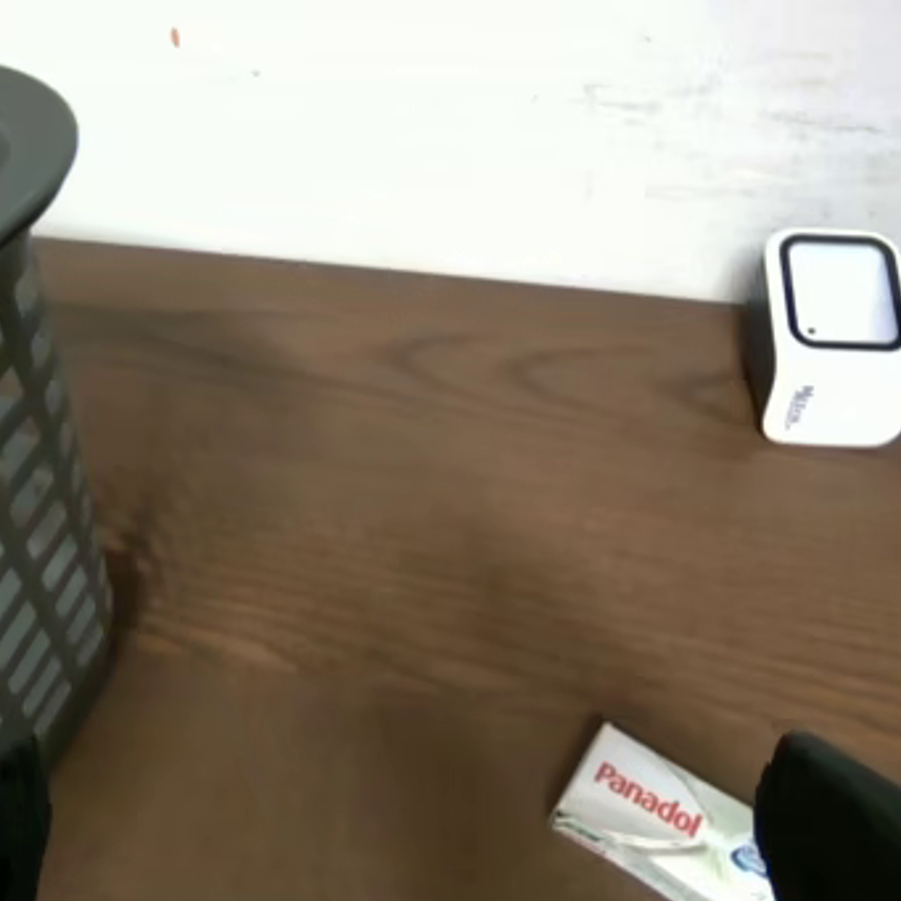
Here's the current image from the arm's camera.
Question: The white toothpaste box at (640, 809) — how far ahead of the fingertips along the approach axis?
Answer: In the pointing direction, the distance still to close between the jaws and the white toothpaste box is 198 mm.

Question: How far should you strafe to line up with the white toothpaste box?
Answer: In the left-right direction, the white toothpaste box is displaced from the claw by 105 mm right.

